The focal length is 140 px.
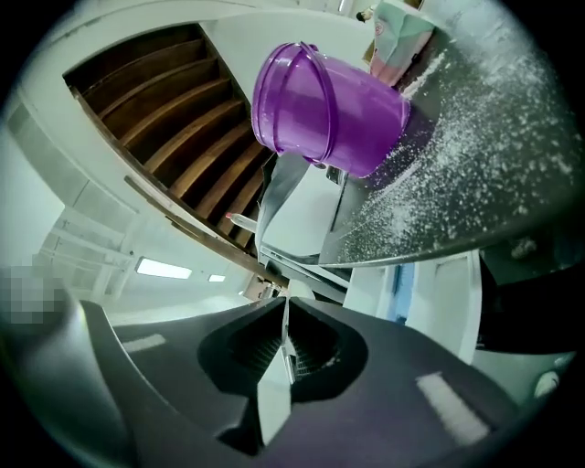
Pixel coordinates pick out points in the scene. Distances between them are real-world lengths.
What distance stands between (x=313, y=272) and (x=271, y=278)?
0.964 meters

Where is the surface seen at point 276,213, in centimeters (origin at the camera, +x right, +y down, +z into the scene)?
(-4.5, -5.5, 45.7)

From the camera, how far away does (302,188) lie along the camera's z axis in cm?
43.8

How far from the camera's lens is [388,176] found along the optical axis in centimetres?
11.2

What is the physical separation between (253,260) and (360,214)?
4.804 feet

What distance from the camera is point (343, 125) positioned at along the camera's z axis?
122mm

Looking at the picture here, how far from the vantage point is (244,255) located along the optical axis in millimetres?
1479

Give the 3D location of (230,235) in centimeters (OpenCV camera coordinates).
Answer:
(-60.2, 5.6, 134.5)

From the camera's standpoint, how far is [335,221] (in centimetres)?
23.1

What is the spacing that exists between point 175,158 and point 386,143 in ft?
4.078

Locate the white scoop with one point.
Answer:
(275, 388)

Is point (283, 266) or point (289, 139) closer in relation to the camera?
point (289, 139)

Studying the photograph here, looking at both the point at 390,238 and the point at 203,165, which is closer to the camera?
the point at 390,238

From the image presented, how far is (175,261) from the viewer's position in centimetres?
206.5

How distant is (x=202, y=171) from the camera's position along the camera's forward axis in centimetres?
96.0

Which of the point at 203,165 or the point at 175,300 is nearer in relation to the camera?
the point at 203,165

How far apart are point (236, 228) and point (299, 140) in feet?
4.596

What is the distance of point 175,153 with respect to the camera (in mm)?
754
